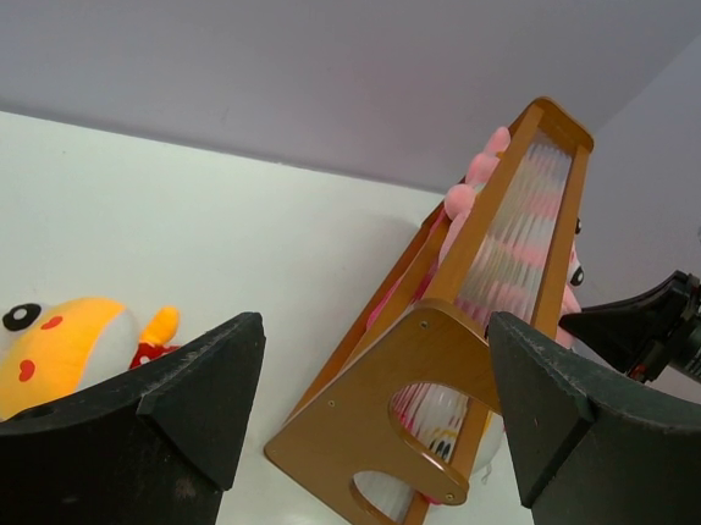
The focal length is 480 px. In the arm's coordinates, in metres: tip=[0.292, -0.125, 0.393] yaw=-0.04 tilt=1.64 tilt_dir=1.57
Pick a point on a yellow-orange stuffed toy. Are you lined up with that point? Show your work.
Yellow-orange stuffed toy: pixel (71, 346)
Going straight down, the gripper lands: below the picture
Error right in the picture ≈ -0.116 m
Error up in the picture ≈ 0.120 m
Picture right, in the arm's axes = (cos(yaw), sin(yaw)) = (cos(-0.04), sin(-0.04)) = (0.999, -0.040)
Picture up, in the arm's axes = (-sin(yaw), cos(yaw)) = (0.040, 0.999)
Move = error right * picture right + error up * picture up = -0.116 * (0.999, -0.040) + 0.120 * (0.040, 0.999) = (-0.111, 0.125) m
New position = tip + move = (0.292, -0.125) + (-0.111, 0.125) = (0.181, 0.000) m
Length of the move = sqrt((-0.111)^2 + 0.125^2) = 0.167 m
Lined up (within 0.02 m)? 0.167 >= 0.02, so no
